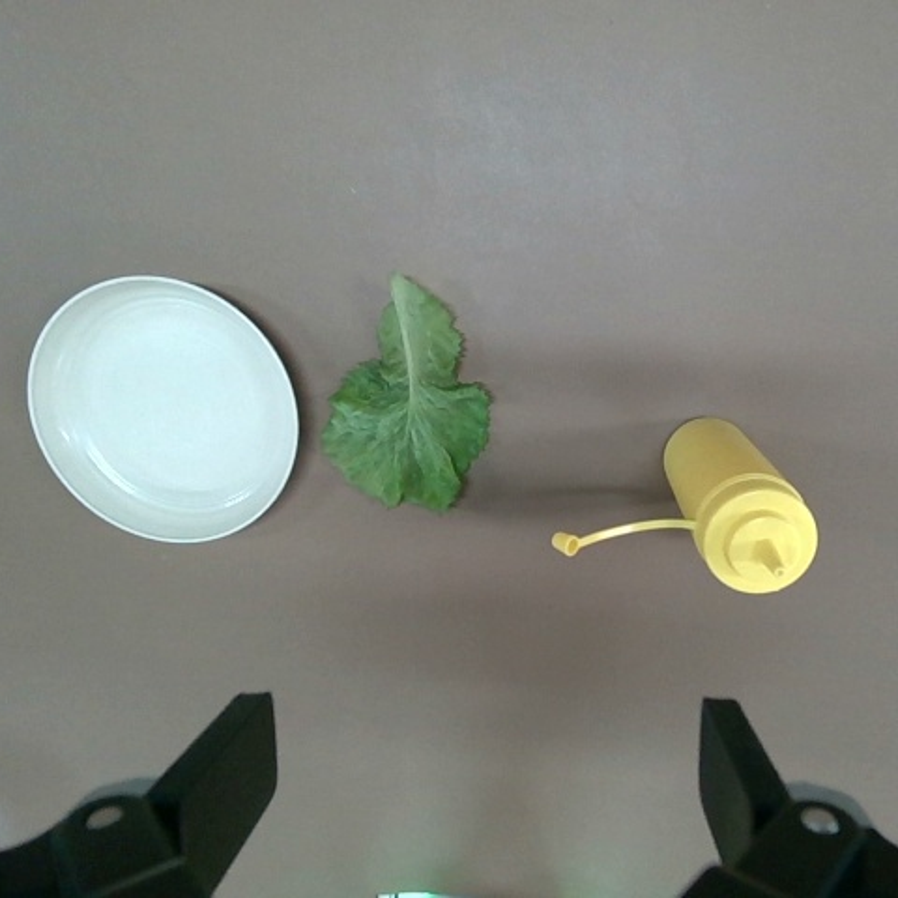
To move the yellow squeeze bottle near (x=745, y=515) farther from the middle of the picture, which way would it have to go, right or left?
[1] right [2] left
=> [1]
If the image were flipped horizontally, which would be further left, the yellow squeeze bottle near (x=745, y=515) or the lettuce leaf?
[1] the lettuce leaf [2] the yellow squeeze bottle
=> [2]
